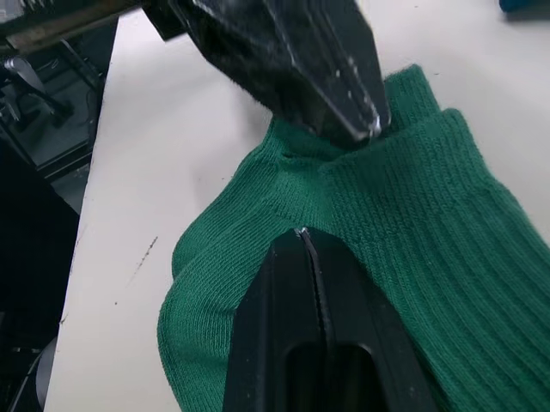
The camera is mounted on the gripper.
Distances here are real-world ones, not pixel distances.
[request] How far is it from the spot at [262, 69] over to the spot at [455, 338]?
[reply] 6.6 cm
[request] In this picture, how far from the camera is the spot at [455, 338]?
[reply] 6.7 cm
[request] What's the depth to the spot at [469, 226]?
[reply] 7.5 cm
